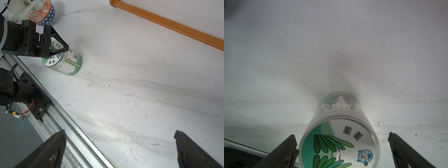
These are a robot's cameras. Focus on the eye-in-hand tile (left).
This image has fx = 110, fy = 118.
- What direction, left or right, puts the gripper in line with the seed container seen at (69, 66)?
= left
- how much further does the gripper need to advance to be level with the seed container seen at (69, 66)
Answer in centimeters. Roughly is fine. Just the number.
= 26
